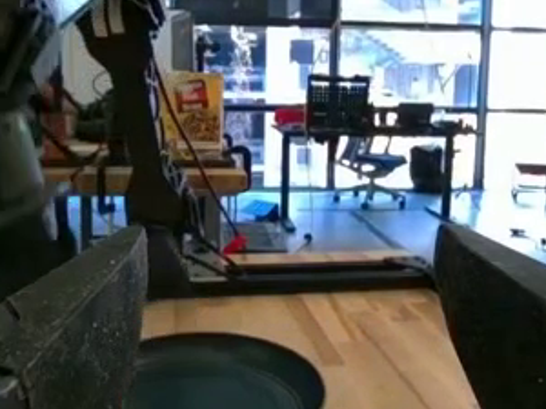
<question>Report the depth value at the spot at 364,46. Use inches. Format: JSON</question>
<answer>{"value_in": 143.3}</answer>
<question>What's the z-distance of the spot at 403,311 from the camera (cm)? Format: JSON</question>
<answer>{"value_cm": 62.7}</answer>
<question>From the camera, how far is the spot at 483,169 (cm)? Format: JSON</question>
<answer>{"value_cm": 379.2}</answer>
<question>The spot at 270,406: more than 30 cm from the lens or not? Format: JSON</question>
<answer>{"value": true}</answer>
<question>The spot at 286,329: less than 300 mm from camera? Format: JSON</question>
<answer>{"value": false}</answer>
